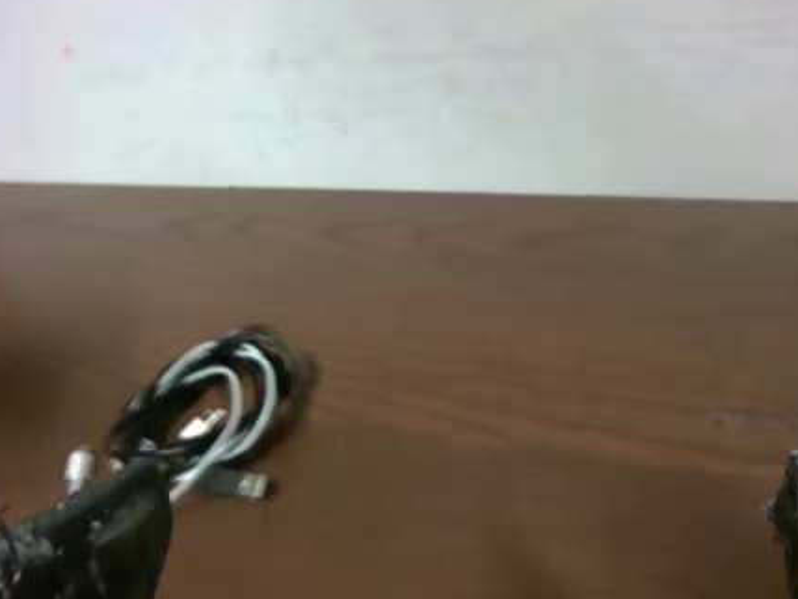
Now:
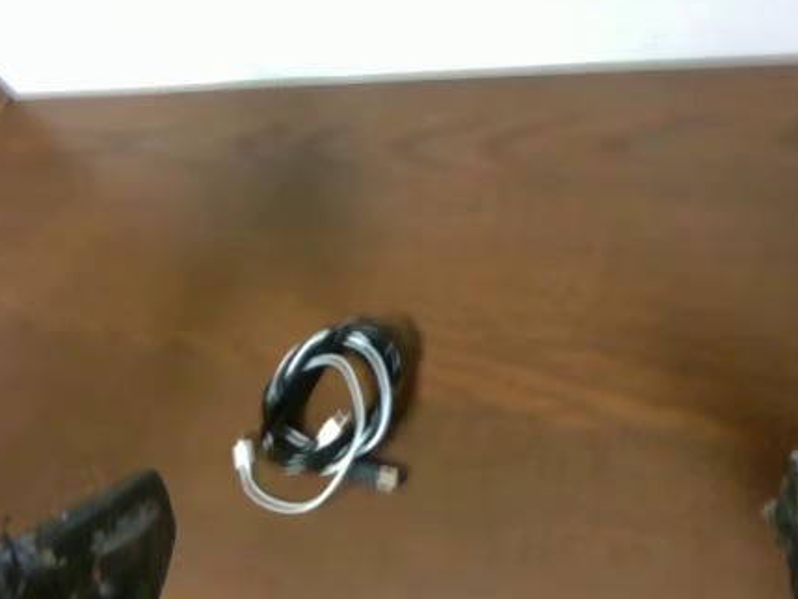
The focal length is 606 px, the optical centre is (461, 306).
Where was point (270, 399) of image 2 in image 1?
[130, 409]
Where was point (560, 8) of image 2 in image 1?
[489, 136]
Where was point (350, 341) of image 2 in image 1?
[240, 352]
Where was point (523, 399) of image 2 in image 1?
[422, 421]
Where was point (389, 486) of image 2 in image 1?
[254, 492]
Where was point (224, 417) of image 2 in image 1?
[67, 436]
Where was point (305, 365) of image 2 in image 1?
[184, 378]
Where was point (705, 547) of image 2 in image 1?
[617, 555]
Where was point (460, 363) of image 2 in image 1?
[358, 391]
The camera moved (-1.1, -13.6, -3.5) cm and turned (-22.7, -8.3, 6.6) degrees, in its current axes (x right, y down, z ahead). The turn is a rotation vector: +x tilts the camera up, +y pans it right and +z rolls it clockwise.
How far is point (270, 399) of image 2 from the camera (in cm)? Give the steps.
Match in image 1: (130, 409)
Lens distortion: small
With the camera's turn undone = (130, 409) rotated by (22.7, 8.3, -6.6) degrees = (236, 198)
Parallax in y = 198 − 399 = -201 px
Pixels from centre = 198 − 306 = -108 px
Depth = (focal length × move down − pixels from centre × move ahead) ÷ parallax = (606 × (-13.6) − (-108) × (-3.5)) ÷ (-201) = (-8241.6 − 378) ÷ (-201) = -8619.6 ÷ (-201) = 42.9 cm
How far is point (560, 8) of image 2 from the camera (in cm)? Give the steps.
Match in image 1: (489, 136)
Lens distortion: small
With the camera's turn undone = (489, 136) rotated by (22.7, 8.3, -6.6) degrees = (555, -189)
Parallax in y = -189 − 8 = -197 px
Pixels from centre = -189 − 306 = -495 px
Depth = (focal length × move down − pixels from centre × move ahead) ÷ parallax = (606 × (-13.6) − (-495) × (-3.5)) ÷ (-197) = (-8241.6 − 1732.5) ÷ (-197) = -9974.1 ÷ (-197) = 50.6 cm
